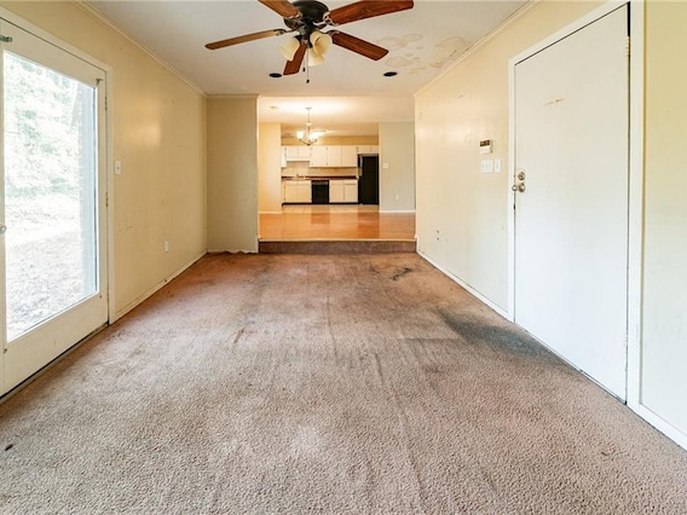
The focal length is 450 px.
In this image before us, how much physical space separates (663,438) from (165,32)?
4181mm

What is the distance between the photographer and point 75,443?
71.8 inches

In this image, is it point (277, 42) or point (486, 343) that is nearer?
point (486, 343)

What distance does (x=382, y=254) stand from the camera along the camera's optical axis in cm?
666

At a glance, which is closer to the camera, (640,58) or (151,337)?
(640,58)

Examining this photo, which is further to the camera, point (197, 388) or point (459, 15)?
point (459, 15)

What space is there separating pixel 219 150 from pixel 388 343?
4.66m

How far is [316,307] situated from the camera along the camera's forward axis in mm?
3884

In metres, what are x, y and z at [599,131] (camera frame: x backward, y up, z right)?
(-2.34, 0.66, 1.33)

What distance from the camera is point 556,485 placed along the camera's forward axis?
1564mm

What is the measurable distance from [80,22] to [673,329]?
12.4 ft

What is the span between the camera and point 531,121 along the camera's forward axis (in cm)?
304

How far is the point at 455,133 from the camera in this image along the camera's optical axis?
4745 mm

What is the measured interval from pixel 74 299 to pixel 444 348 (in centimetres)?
243

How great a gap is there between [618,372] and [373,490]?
1.45m

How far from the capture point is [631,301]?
212cm

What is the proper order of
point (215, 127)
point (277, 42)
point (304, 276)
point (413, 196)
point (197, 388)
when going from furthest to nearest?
point (413, 196), point (215, 127), point (304, 276), point (277, 42), point (197, 388)

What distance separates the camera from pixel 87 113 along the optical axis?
306cm

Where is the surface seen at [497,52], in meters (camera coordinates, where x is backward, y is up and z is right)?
(-3.61, 1.64, 1.24)

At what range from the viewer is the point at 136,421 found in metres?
2.00

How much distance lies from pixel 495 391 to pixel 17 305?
255 cm

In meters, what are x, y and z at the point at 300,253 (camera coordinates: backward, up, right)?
(-6.75, 0.06, -0.64)

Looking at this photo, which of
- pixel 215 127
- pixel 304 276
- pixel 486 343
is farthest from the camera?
pixel 215 127
